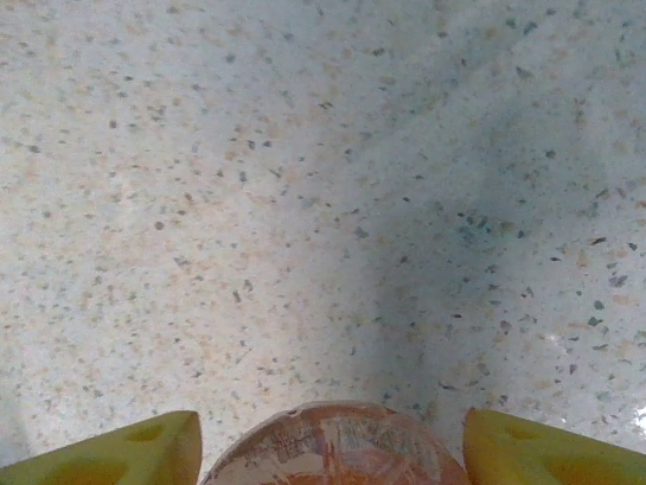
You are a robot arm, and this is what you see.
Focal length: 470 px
Query: Need to know the nearer one: the point at (4, 374) or the point at (401, 225). Answer in a sentence.
Result: Of the point at (4, 374) and the point at (401, 225), the one in front from the camera's view is the point at (401, 225).
Query: Tell which is farther away: the point at (63, 160) or the point at (407, 250). Answer in a sentence.
Result: Between the point at (63, 160) and the point at (407, 250), the more distant from the lens is the point at (63, 160).
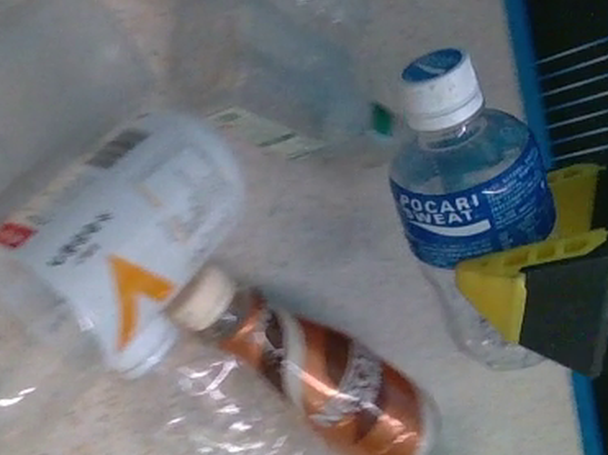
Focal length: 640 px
Query: Need to know the nearer one: the point at (517, 378) or the point at (269, 328). Answer in a sentence.
Result: Of the point at (517, 378) and the point at (269, 328), the one in front from the camera's view is the point at (269, 328).
Query: Tell which is farther away: the point at (595, 213) or the point at (100, 179). Answer in a sentence.
Result: Between the point at (595, 213) and the point at (100, 179), the more distant from the lens is the point at (595, 213).
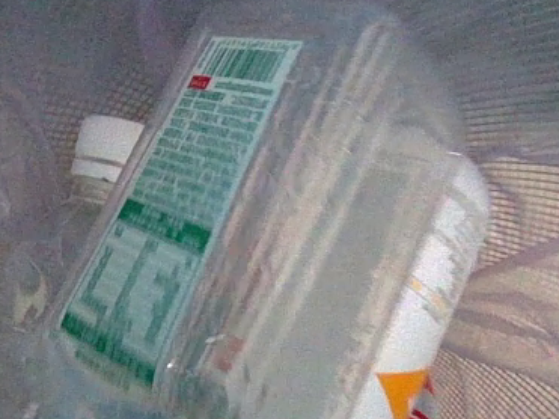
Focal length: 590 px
Query: Need to know the nearer one: the point at (44, 27) or the point at (455, 24). Answer in a sentence.
Result: Of the point at (44, 27) and the point at (455, 24), the one in front from the camera's view is the point at (44, 27).
Query: Tell which is farther away: the point at (558, 160) or the point at (507, 220). Answer in a sentence.
Result: Between the point at (558, 160) and the point at (507, 220), the more distant from the lens is the point at (507, 220).
